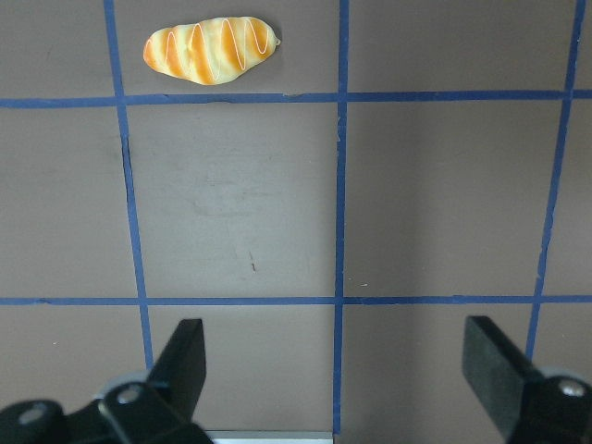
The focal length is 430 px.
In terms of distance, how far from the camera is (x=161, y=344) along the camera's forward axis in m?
0.553

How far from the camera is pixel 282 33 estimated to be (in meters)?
0.448

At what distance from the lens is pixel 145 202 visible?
0.500 m

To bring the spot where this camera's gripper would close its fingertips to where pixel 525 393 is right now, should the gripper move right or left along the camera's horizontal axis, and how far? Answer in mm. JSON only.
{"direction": "right", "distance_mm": 43}

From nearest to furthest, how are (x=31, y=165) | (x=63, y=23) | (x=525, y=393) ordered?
(x=525, y=393) → (x=63, y=23) → (x=31, y=165)

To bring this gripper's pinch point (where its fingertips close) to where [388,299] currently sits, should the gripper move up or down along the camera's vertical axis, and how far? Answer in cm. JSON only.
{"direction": "down", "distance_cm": 5.8}

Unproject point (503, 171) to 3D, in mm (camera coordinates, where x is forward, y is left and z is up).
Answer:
(484, -224, 55)

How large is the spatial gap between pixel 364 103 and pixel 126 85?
25.7 cm

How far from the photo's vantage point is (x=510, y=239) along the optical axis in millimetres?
507

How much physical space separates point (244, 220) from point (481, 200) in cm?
27.3

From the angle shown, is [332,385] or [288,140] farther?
[332,385]

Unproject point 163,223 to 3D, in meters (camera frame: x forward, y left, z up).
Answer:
(0.508, 0.164, -0.003)

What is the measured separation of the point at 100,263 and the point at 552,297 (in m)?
0.551

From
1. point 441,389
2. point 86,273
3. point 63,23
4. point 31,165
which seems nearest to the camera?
point 63,23

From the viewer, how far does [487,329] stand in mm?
129

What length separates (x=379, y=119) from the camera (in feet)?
1.544

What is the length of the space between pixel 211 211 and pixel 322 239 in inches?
5.25

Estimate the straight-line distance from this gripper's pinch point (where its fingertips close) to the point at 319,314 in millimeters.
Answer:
385

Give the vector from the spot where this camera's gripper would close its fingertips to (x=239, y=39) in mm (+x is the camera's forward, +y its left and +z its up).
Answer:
(257, 73, 213)

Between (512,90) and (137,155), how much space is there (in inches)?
16.35

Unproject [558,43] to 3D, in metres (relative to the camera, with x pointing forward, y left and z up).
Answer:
(0.445, -0.263, 0.184)

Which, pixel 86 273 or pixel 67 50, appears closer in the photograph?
pixel 67 50

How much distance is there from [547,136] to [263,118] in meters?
0.311

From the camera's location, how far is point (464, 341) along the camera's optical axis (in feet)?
0.475

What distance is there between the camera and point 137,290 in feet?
1.746

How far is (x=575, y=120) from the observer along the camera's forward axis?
0.467 meters

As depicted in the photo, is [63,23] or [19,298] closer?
[63,23]
